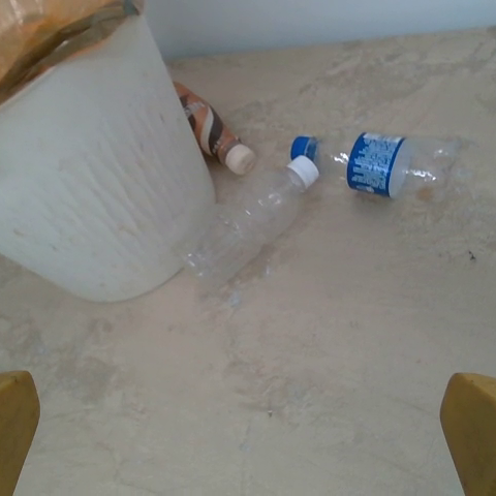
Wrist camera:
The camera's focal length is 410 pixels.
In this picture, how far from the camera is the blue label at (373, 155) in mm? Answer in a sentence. Seen from the camera, the blue label at (373, 155) lies at a depth of 371 millimetres.
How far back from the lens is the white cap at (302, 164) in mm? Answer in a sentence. From where the picture was taken, the white cap at (302, 164) is about 405 millimetres away.
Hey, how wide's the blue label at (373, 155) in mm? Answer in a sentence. The blue label at (373, 155) is approximately 38 millimetres in width.
